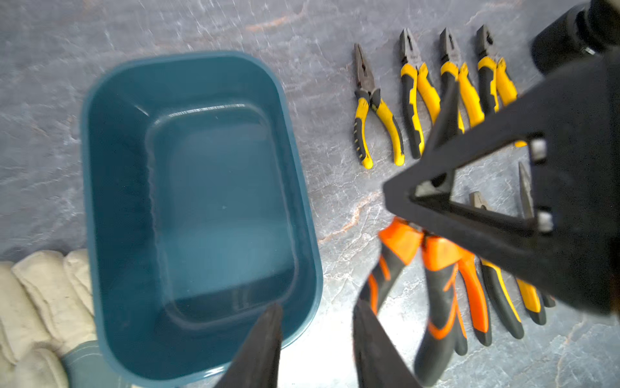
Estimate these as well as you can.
The gripper should point straight at the pliers at (366, 93). How far must it move in each in-plane direction? 0.068 meters to the right and 0.067 meters up to line up with the pliers at (366, 93).
Is the target, the dark teal plastic storage box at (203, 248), left or right of where the fingers are? Left, that's it.
How far ahead along the tool axis is the dark teal plastic storage box from the TCP? About 0.115 meters along the axis.
Tell me whether the jaws would still fall short of the pliers at (366, 93) once pushed 0.4 meters along their axis. Reply YES or NO. NO
